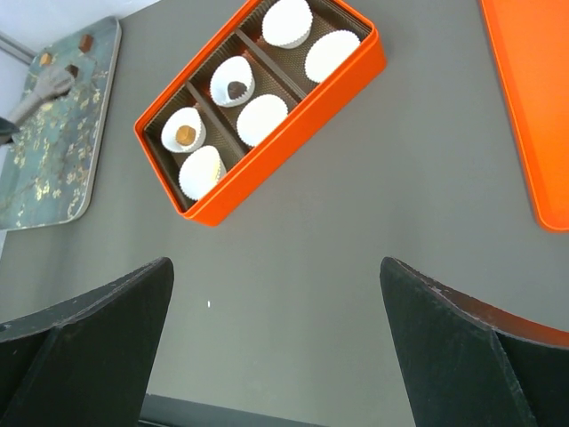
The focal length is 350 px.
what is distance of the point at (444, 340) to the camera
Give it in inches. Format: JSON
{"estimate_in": 3.6}

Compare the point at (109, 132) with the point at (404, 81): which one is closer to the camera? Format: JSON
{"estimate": "point at (404, 81)"}

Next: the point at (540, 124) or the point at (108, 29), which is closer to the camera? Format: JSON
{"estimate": "point at (540, 124)"}

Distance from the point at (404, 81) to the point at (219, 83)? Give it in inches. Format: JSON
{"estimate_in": 10.2}

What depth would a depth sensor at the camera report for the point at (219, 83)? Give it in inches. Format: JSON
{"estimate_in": 20.0}

